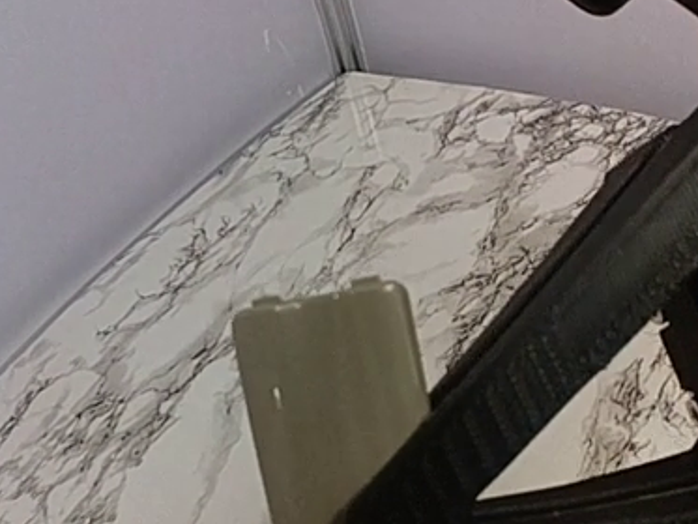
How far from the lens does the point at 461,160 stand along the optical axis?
0.591m

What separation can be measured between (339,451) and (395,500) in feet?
0.034

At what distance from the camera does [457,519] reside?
0.071m

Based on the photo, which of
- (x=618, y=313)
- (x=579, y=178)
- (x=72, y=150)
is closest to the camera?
(x=618, y=313)

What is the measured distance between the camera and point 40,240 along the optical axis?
1.930 ft

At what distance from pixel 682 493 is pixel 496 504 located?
0.026 metres

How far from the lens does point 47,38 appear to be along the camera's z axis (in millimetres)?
538

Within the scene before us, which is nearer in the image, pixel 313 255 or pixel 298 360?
pixel 298 360

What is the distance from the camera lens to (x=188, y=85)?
67.8cm

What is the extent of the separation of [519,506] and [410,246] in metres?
0.441

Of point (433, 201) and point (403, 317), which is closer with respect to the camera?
point (403, 317)

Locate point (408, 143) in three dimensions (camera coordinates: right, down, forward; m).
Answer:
(0.060, -0.121, 0.636)

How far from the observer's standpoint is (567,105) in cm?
61.9

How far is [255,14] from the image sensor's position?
0.716 m

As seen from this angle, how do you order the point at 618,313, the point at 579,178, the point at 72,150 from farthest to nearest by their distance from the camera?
1. the point at 72,150
2. the point at 579,178
3. the point at 618,313

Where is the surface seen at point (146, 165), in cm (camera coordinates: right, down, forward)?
(-22.2, -10.6, 66.5)

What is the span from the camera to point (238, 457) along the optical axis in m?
0.404

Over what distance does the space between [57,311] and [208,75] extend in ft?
1.010

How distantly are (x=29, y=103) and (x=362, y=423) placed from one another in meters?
0.584

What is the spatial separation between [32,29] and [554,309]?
1.981 ft

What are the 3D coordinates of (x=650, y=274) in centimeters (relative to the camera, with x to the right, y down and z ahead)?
(3.3, 0.1, 6.5)

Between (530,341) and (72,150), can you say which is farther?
(72,150)

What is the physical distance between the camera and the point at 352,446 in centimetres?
8.0
